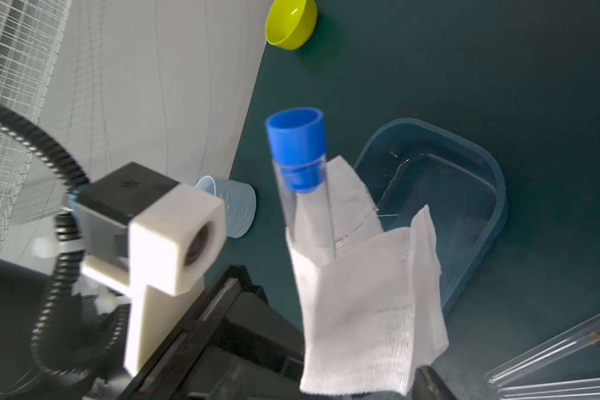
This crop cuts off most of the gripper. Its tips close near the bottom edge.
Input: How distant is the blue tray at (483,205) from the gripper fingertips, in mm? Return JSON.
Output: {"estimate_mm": 288}
